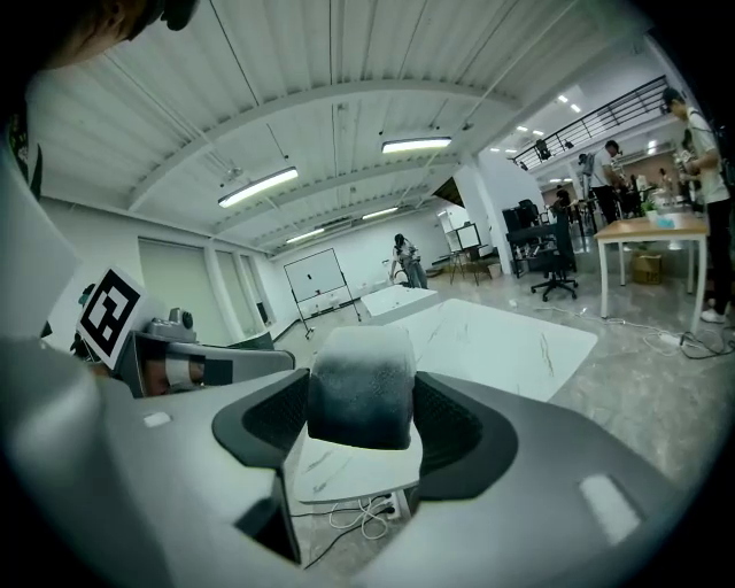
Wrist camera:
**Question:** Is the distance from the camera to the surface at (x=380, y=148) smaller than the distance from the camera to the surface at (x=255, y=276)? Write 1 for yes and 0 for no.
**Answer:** 1

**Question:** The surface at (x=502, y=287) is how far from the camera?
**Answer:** 8.4 feet

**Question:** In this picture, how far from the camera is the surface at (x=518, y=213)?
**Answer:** 9.8 feet

